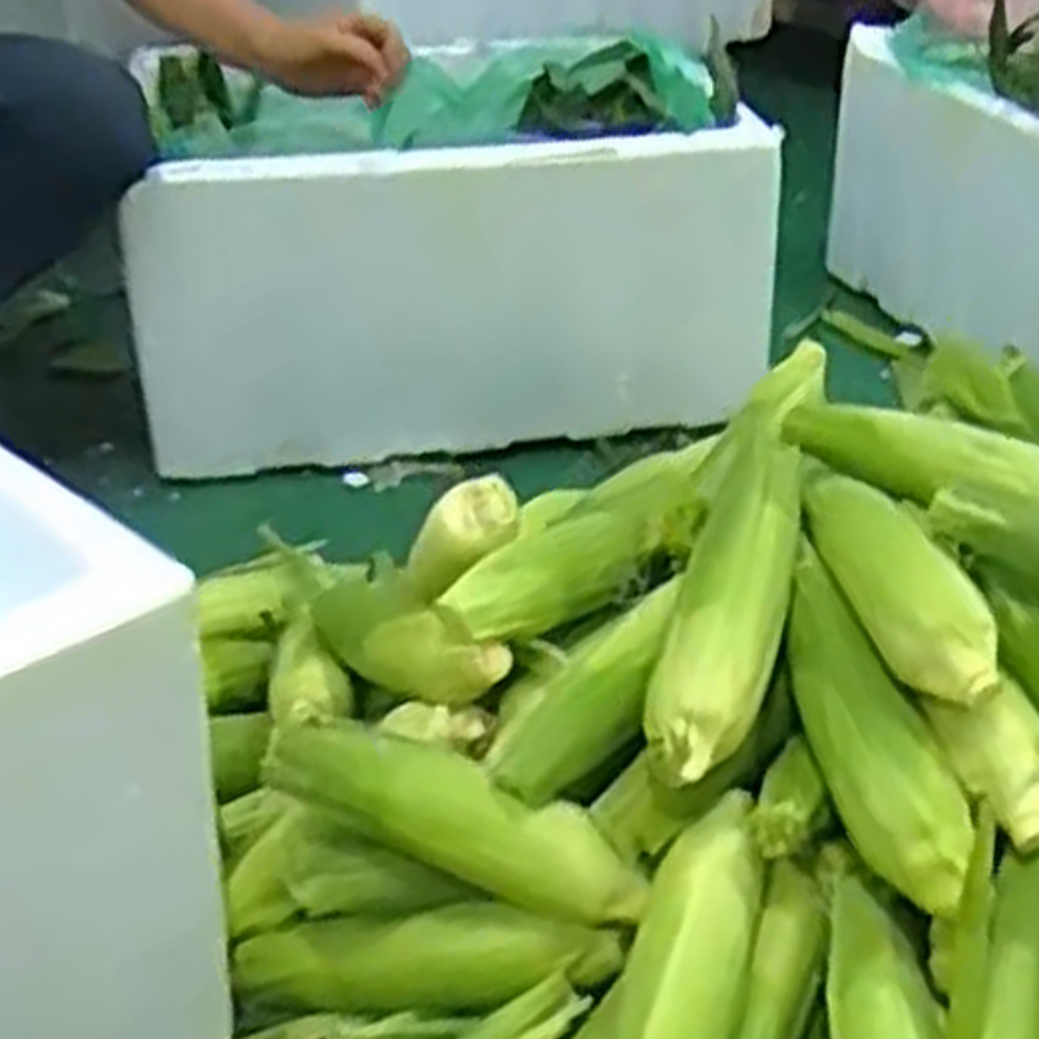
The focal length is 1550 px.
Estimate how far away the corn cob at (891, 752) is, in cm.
83.1
